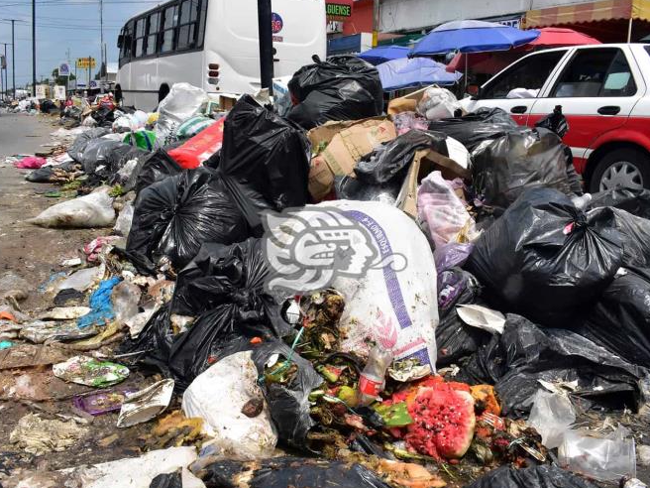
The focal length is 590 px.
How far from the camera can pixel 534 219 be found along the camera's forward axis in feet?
9.32

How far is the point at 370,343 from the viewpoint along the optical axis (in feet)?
8.36

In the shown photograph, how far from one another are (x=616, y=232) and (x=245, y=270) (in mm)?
1873

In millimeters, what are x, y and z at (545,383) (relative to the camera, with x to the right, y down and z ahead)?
(965, 609, 2557)

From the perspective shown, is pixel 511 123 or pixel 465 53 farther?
pixel 465 53

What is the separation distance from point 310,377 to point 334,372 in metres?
0.20

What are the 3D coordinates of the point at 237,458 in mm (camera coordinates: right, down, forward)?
(-297, 728, 1993)

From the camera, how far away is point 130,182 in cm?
579

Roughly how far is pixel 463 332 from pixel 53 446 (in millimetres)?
1832

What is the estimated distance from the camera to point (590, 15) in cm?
1152

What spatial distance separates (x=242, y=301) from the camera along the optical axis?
2729 millimetres

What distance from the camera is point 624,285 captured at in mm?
2797

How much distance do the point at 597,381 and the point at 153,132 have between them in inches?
238

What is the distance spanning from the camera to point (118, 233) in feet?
15.2

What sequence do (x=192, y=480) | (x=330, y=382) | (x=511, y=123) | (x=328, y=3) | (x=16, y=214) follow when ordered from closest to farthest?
(x=192, y=480) → (x=330, y=382) → (x=511, y=123) → (x=16, y=214) → (x=328, y=3)

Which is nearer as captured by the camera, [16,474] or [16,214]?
[16,474]

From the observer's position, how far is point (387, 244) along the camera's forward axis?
9.20 ft

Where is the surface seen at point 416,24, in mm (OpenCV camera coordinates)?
(2826, -6761, 18179)

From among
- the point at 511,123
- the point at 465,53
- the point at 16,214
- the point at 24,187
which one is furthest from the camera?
the point at 465,53

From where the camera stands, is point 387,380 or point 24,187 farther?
point 24,187

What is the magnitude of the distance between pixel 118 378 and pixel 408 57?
932cm

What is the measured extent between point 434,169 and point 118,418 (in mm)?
2404

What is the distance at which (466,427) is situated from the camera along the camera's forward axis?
86.7 inches
